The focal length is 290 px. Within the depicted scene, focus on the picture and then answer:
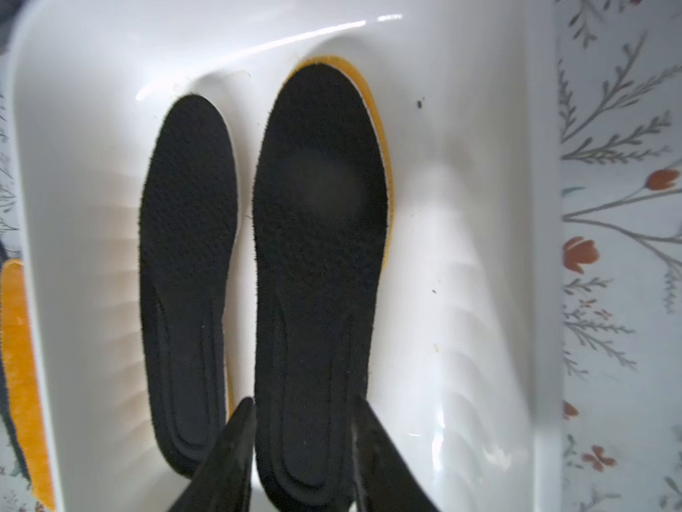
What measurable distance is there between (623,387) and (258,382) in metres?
0.180

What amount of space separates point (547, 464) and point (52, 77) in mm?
272

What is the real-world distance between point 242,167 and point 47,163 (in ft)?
0.366

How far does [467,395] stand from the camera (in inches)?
6.35

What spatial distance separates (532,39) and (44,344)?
0.255 metres

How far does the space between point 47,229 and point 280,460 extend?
7.27 inches

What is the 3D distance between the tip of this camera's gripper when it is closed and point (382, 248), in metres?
0.079

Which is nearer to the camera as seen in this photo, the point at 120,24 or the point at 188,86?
the point at 120,24

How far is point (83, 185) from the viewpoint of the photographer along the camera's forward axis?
0.162m

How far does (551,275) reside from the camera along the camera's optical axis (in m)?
0.089

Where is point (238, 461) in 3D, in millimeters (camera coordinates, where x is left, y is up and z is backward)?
(26, -48, -70)

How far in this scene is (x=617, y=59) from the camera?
139mm

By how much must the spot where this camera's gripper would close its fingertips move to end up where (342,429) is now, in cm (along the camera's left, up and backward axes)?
(-1.1, -3.7, -6.0)

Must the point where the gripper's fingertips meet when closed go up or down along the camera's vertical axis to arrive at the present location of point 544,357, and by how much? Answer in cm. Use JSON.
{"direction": "up", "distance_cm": 2.2}

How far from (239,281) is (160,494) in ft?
0.556

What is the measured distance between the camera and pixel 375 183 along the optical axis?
142 mm

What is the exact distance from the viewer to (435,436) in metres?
0.172

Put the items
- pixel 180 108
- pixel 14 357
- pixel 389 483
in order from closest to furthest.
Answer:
pixel 389 483, pixel 180 108, pixel 14 357

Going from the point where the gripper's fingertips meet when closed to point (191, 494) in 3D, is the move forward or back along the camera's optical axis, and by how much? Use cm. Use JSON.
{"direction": "back", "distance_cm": 3.9}

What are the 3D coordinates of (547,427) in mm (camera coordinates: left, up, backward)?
(-59, -47, -93)

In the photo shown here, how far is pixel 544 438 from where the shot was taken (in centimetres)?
9.3

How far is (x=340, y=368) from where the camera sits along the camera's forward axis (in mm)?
151

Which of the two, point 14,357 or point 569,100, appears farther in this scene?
point 14,357

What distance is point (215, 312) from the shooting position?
0.546ft

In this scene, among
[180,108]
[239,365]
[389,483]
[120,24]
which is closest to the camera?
[389,483]

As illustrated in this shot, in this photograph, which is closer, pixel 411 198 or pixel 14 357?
pixel 411 198

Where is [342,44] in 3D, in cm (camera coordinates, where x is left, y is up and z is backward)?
(0.0, 10.4, -15.1)
